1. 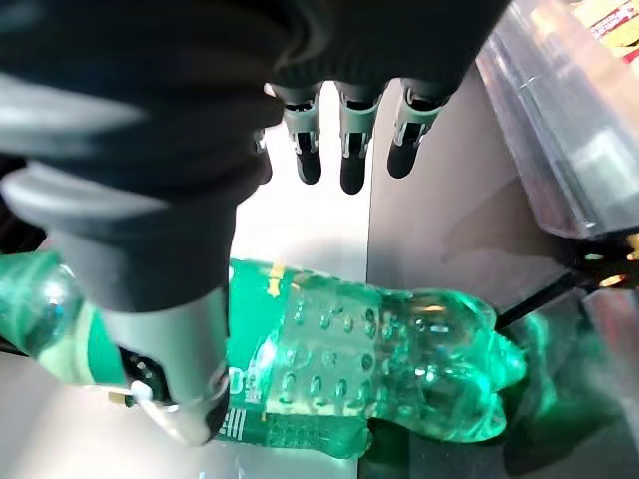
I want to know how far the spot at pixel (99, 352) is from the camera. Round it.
5 inches
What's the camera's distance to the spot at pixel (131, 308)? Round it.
3 inches
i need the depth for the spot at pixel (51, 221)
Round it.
2 inches
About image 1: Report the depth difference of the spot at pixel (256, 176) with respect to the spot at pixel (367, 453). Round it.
-5 inches
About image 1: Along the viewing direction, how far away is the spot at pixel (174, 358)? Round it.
3 inches
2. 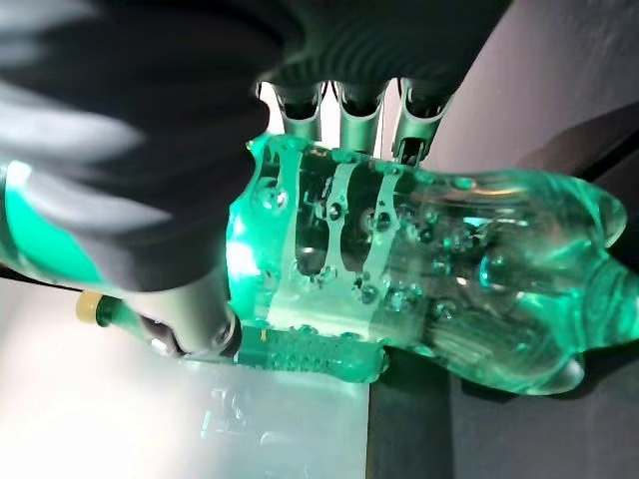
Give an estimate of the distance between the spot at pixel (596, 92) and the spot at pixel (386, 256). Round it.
5 inches
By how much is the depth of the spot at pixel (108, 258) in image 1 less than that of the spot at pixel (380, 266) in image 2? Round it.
2 inches
